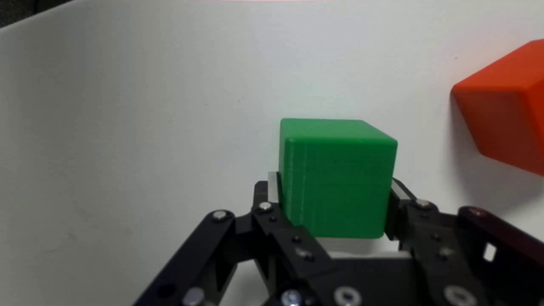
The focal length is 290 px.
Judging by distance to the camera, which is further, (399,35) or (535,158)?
(399,35)

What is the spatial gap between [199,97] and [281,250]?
112 millimetres

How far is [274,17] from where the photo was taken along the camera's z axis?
161 mm

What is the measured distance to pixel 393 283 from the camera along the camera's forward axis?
8.0cm

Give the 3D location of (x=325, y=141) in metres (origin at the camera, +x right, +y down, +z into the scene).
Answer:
(0.026, -0.005, 0.131)

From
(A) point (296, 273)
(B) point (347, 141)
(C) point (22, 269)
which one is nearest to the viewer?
(A) point (296, 273)

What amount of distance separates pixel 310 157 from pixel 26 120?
0.172m

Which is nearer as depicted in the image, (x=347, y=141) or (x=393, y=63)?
(x=347, y=141)

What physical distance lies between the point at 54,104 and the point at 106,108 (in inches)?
1.22

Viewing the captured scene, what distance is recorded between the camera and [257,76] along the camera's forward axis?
0.169 m

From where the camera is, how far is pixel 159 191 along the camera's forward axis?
0.186 m

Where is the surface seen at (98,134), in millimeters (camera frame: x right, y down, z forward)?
(-103, -11, 177)

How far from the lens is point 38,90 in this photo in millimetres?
172

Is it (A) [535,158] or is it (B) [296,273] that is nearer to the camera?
(B) [296,273]

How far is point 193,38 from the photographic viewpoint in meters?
0.164

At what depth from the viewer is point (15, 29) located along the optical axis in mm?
164

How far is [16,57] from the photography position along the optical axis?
6.60 inches

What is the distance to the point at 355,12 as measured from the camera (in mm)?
161

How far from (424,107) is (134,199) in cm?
18.8

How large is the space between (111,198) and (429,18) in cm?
21.8

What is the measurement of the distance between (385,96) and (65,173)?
0.202m

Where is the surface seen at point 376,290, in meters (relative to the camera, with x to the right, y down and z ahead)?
(0.029, 0.037, 0.077)

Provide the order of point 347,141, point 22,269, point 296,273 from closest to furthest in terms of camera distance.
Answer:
point 296,273, point 347,141, point 22,269
